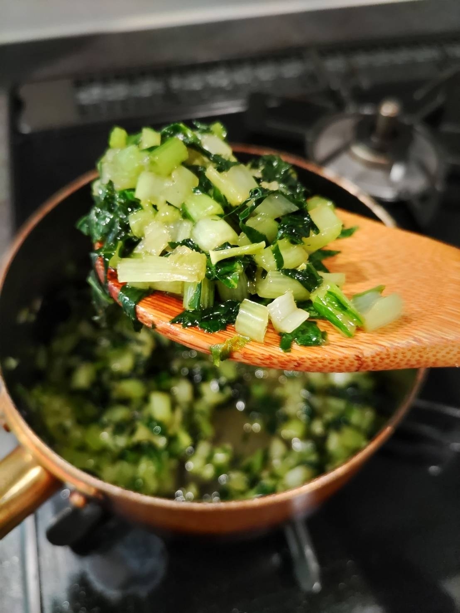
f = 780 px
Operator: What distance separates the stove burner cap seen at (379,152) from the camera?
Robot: Relative to the camera, the stove burner cap seen at (379,152) sits at a depth of 46.3 centimeters.
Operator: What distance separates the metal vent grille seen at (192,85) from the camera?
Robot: Relative to the camera, the metal vent grille seen at (192,85) sits at a depth of 53.6 centimeters.
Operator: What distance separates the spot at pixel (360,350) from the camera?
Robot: Relative to the camera, the spot at pixel (360,350) sits at a depth of 31.6 centimeters.
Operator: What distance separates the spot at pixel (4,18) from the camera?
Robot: Relative to the camera, the spot at pixel (4,18) sits at a depth of 57.0 centimeters.
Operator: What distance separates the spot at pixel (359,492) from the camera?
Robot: Relative to the camera, the spot at pixel (359,492) sits at a depth of 38.2 centimeters.
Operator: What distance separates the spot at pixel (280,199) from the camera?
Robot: Relative to the camera, the spot at pixel (280,199) sits at a depth of 33.7 centimeters.
